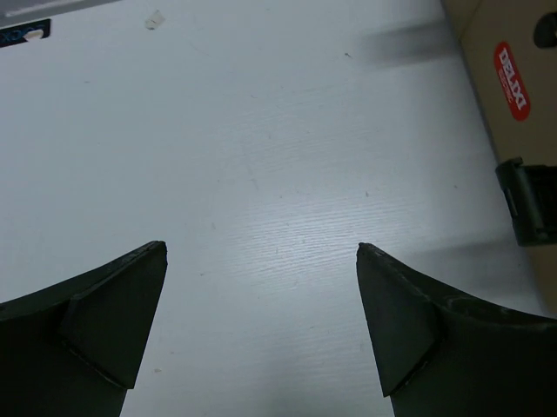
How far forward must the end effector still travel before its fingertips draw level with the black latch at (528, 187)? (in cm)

~5.3 cm

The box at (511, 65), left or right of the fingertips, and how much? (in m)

0.210 m right

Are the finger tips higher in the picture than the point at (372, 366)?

yes

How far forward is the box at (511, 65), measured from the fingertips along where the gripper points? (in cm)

~20.2 cm

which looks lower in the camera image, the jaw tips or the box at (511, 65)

the jaw tips

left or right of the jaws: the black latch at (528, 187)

right

